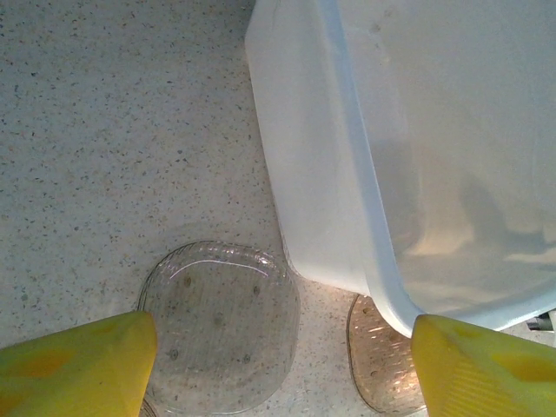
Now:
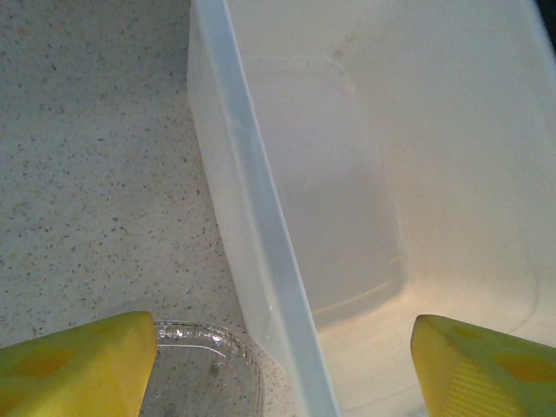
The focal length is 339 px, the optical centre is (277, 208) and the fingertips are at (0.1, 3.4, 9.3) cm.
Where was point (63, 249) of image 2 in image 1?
[136, 172]
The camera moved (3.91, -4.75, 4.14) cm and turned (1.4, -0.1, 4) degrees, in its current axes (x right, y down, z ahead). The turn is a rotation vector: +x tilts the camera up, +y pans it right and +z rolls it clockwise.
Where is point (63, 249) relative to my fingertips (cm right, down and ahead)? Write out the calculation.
Same point in image 1: (136, 172)
Lens distortion: small
Without the rotation = (136, 172) rotated by (-1.4, 0.1, -4) degrees = (135, 190)
Parallax in x = 135 - 63 = 72 px
Pixels from centre = 135 - 277 = -142 px
Depth = (focal length * move right - pixels from centre * move ahead) / parallax = (339 * 3.91 - (-142) * 4.14) / 72 = (1325.49 - (-587.88)) / 72 = 1913.37 / 72 = 26.6 cm
Right of the camera: about -17.0 cm
Down from the camera: about 3.3 cm
Offset = (right, down, depth) - fingertips = (-17.0, 3.3, 26.6) - (0.1, 3.4, 9.3) = (-17.1, -0.1, 17.3) cm
Between the fingers? no
